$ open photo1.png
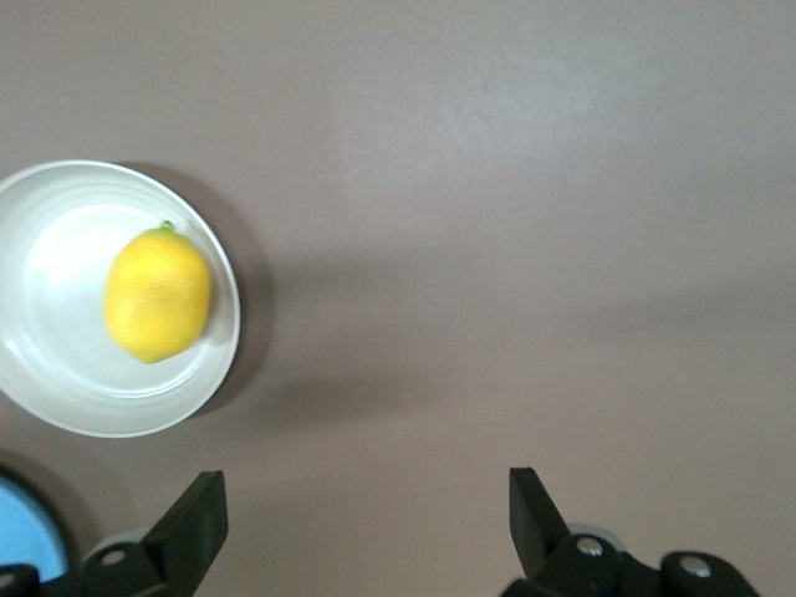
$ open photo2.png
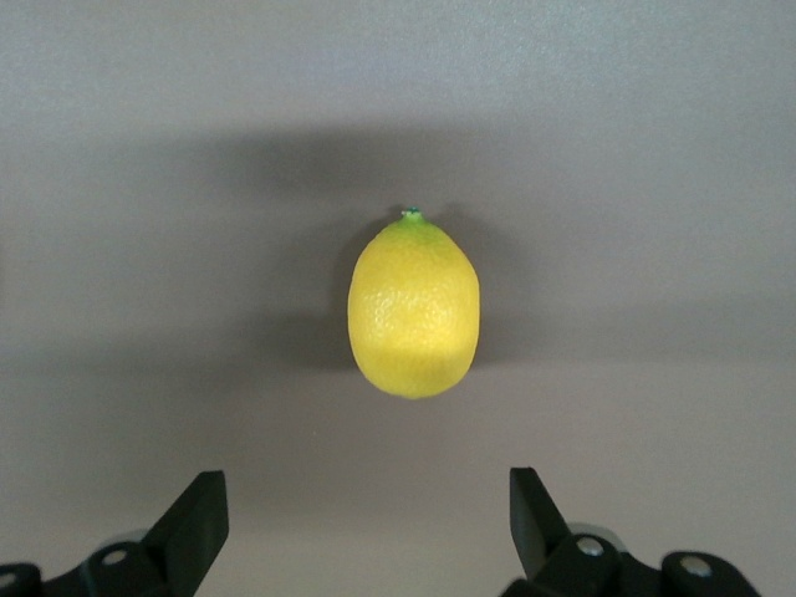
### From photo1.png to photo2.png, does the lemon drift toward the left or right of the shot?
right

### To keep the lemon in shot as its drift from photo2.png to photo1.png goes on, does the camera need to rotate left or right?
left

